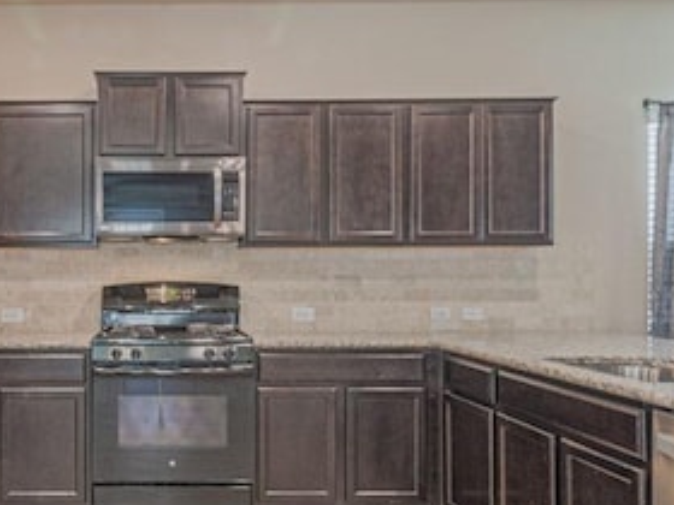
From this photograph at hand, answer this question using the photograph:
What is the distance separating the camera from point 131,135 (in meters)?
4.66

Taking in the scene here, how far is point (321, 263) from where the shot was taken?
5248 millimetres

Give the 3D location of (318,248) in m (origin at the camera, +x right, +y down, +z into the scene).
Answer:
(-0.12, -0.02, 5.21)

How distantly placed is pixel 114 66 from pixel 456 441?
9.40 feet

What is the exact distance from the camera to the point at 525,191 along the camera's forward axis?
5013mm

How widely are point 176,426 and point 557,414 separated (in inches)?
77.0

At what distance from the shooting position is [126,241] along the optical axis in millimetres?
4845

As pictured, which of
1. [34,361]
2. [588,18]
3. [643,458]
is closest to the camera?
[643,458]

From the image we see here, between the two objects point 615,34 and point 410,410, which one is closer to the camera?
point 410,410

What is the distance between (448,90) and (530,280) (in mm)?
1218

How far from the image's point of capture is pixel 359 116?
494cm

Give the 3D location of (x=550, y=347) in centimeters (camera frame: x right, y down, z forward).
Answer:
(100, 46, 435)

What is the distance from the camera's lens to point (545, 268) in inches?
213

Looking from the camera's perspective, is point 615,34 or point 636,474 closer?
point 636,474

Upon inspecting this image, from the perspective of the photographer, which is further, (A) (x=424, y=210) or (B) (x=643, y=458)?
(A) (x=424, y=210)

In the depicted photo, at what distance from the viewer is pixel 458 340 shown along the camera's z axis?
4.92 meters

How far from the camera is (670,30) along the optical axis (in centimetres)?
554

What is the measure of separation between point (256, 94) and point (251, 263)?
98cm

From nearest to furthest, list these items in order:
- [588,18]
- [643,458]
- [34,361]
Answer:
1. [643,458]
2. [34,361]
3. [588,18]

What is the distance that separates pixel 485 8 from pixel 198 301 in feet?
7.89

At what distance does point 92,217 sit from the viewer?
476 cm

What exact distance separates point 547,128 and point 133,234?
232 cm

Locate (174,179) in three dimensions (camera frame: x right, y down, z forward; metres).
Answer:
(-0.89, -0.40, 4.75)
